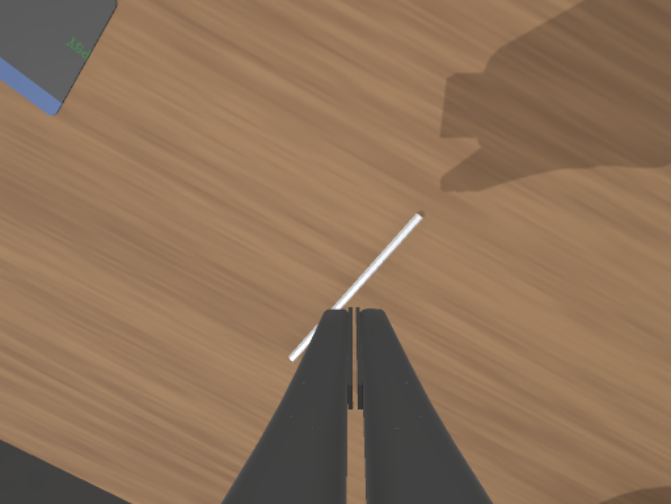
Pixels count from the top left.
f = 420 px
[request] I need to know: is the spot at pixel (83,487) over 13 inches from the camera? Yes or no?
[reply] yes
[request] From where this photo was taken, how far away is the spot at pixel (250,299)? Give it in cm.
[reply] 18.6
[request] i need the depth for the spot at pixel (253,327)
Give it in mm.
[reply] 189
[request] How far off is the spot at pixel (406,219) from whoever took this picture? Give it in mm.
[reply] 174
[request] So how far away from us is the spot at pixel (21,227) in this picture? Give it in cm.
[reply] 18.5
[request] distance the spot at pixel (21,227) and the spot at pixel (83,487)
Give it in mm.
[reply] 550
